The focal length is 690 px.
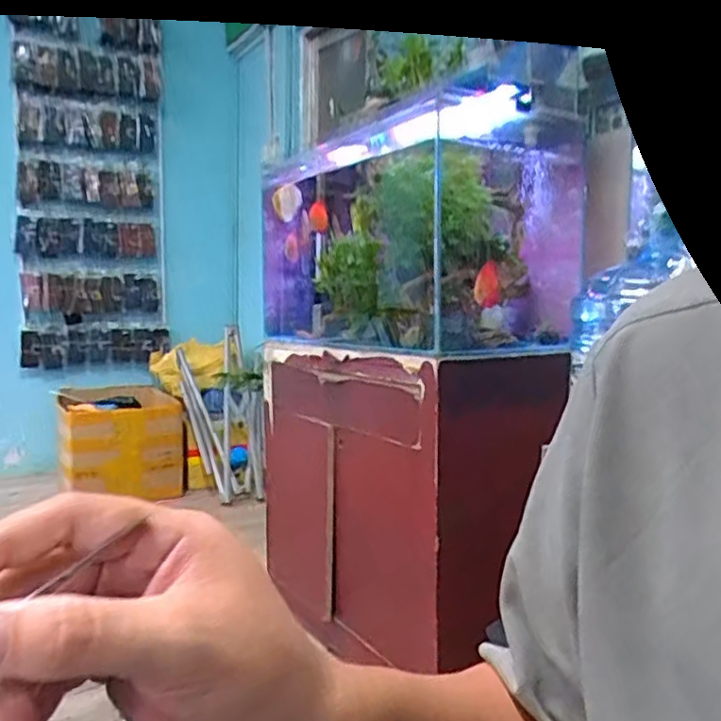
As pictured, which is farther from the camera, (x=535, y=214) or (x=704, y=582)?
(x=535, y=214)

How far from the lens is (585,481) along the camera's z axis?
0.978 ft

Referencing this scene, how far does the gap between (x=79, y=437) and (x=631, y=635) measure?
2708 millimetres

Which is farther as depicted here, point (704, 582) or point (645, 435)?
point (645, 435)

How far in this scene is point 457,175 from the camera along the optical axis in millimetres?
1297

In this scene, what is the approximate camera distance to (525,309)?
1537 millimetres

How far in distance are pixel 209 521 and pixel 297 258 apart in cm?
152.0

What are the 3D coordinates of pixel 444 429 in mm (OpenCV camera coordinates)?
(154, 128, 1266)

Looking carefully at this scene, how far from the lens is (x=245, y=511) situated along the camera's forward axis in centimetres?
260.3

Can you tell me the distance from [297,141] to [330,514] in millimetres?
1655

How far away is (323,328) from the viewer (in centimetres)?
165.0

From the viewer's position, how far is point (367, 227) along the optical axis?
1.46 meters

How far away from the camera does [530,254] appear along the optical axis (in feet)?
4.75

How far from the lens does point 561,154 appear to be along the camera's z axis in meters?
1.42

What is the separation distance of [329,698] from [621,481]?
0.15 m

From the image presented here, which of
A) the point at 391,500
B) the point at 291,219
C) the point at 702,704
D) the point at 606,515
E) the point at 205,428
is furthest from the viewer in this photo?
the point at 205,428

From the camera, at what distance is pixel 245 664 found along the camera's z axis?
23.3 cm

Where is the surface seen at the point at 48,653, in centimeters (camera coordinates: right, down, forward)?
(-9.3, 8.8, 20.5)

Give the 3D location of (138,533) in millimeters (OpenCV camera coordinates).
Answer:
(-81, 63, 251)

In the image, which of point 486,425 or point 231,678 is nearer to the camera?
point 231,678

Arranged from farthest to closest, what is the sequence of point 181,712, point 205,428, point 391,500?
point 205,428
point 391,500
point 181,712

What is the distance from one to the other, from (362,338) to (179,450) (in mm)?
1554

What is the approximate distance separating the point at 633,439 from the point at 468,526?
103.1 cm
